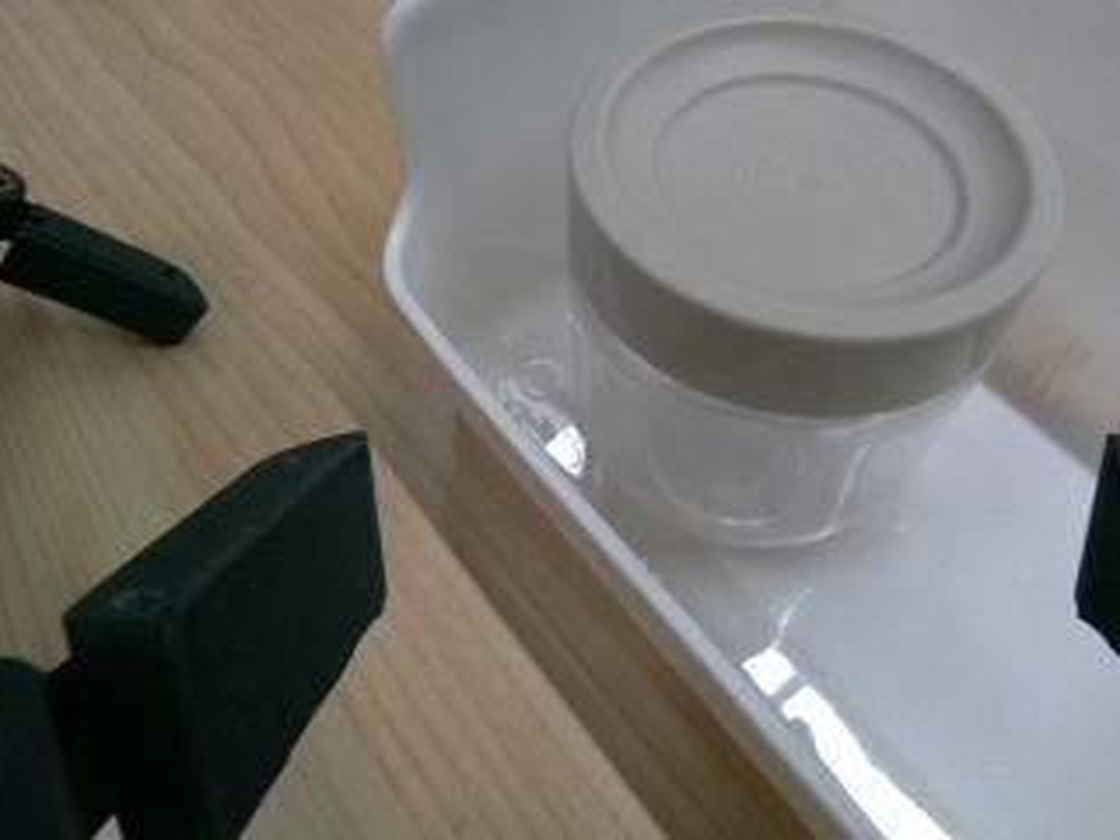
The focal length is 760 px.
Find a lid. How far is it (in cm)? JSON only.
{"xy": [817, 190], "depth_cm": 12.5}
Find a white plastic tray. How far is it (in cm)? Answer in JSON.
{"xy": [894, 663], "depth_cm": 16.8}
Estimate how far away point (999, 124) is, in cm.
12.7
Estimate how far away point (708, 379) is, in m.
0.11
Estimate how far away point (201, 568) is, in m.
0.06
